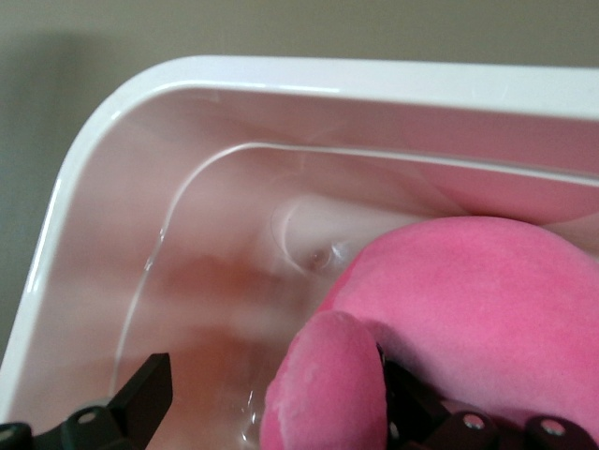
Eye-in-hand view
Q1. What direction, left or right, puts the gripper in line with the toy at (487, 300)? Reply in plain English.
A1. From the hand's current position, the toy at (487, 300) is to the right.

